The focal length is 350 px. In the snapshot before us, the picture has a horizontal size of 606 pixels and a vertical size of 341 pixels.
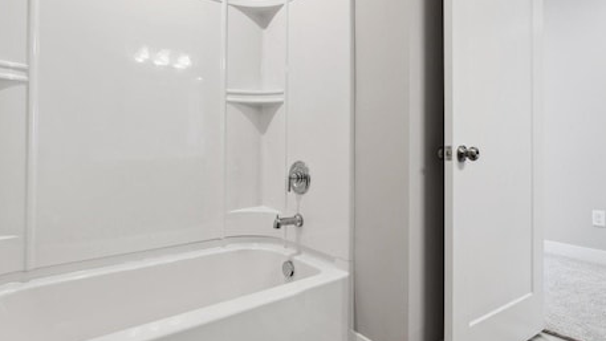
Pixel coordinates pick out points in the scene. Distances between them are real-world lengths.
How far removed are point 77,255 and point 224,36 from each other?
1.37 meters

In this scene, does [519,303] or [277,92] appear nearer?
[519,303]

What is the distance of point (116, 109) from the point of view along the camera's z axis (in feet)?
5.47

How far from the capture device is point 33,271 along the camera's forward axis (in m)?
1.49

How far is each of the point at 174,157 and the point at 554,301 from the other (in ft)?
7.97

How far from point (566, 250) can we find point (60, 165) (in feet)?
12.4

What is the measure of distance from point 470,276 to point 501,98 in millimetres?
789

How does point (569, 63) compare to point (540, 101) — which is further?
point (569, 63)

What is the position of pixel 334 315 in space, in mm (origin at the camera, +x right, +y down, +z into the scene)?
(139, 641, 1619)

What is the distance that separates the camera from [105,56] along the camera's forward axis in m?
1.62

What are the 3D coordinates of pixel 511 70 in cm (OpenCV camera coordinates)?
(96, -46, 162)

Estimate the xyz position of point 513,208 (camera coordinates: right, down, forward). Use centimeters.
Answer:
(98, 17, 168)

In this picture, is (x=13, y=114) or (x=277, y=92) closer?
(x=13, y=114)

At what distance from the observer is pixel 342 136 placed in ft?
5.53

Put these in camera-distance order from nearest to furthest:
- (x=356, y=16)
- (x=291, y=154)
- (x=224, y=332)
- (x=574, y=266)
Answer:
(x=224, y=332), (x=356, y=16), (x=291, y=154), (x=574, y=266)

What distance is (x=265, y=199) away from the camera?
2218 mm

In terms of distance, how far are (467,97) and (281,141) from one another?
1048 mm

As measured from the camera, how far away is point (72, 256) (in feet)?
5.22

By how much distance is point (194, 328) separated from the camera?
1.18 meters

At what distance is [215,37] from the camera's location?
1.97m

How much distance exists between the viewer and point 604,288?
8.01 ft

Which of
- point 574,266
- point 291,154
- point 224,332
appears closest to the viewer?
point 224,332

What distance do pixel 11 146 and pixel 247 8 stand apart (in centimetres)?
142
